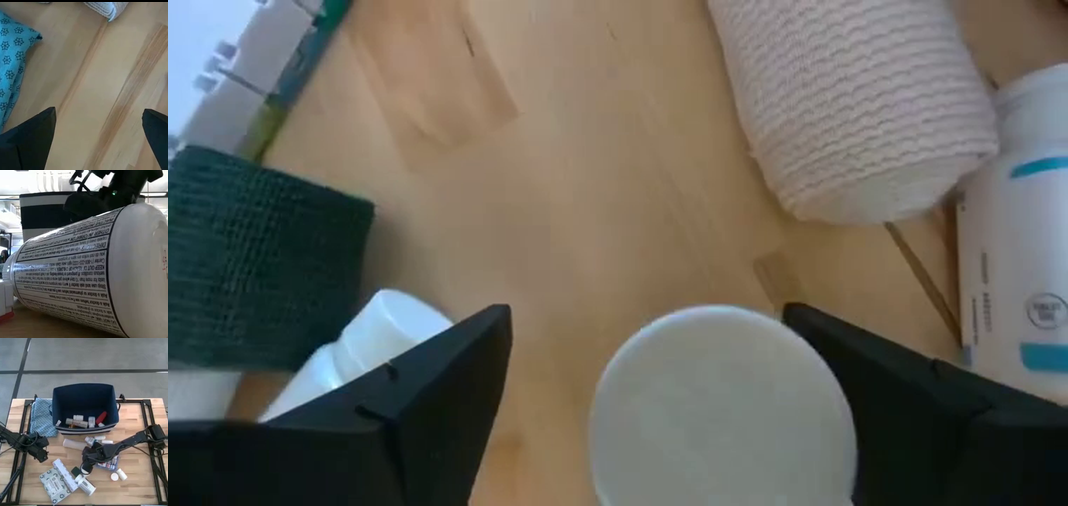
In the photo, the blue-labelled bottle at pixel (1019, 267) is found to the right of the gripper.
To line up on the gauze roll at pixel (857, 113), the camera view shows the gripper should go up.
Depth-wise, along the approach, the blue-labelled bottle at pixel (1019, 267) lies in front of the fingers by 0.8 centimetres.
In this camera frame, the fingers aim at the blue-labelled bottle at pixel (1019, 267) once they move up.
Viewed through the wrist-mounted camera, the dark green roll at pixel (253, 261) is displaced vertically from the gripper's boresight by 1.4 centimetres up.
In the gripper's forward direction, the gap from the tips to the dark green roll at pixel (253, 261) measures 1.1 centimetres.
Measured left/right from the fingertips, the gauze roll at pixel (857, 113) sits 4.7 centimetres right.
